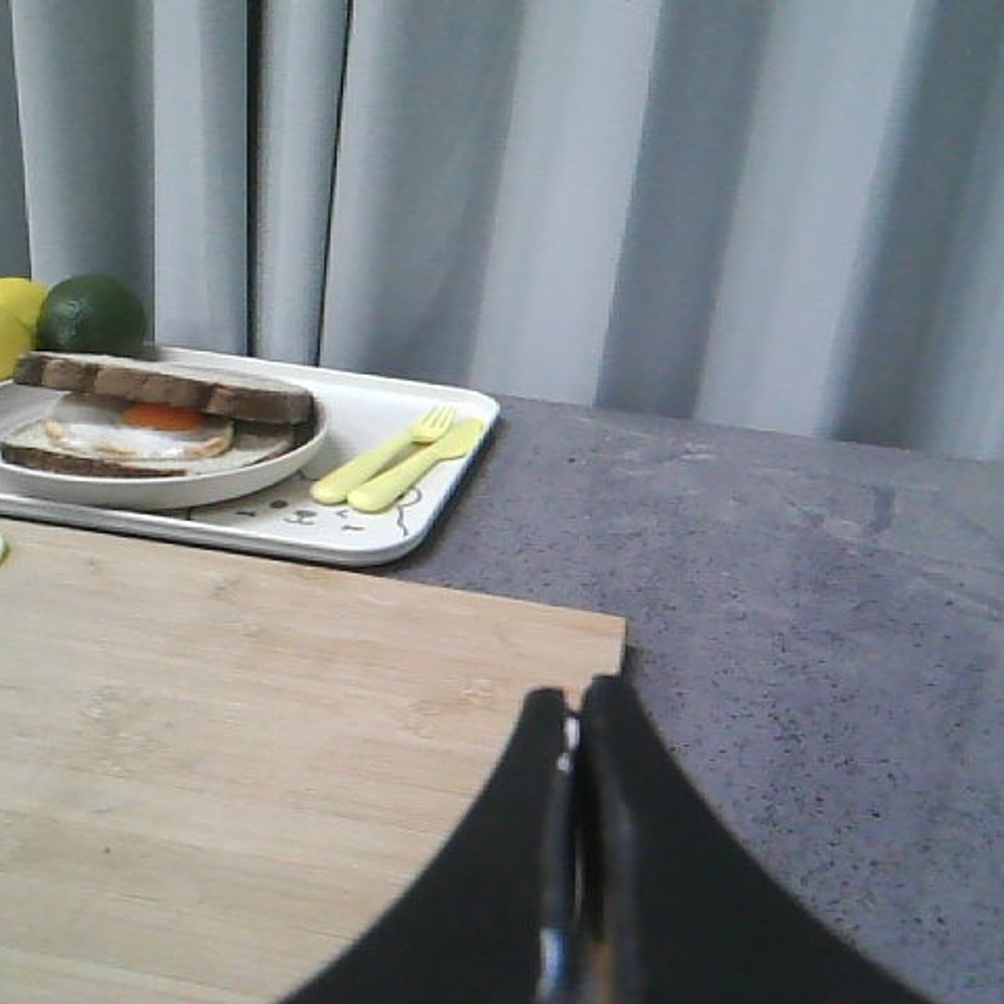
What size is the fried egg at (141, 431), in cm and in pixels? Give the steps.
Physical size ≈ 9.8 cm
Endpoints: (45, 421), (230, 441)
Apparent size = √((230 − 45)² + (441 − 421)²) = 186 px
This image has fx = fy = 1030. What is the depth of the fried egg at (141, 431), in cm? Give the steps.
Distance = focal length × physical size / apparent size = 1030 × 9.8 / 186 = 54.3 cm
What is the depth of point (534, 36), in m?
0.743
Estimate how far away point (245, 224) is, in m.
0.784
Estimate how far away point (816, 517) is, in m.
0.628
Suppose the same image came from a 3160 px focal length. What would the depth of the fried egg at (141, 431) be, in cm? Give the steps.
Distance = focal length × physical size / apparent size = 3160 × 9.8 / 186 = 166.5 cm
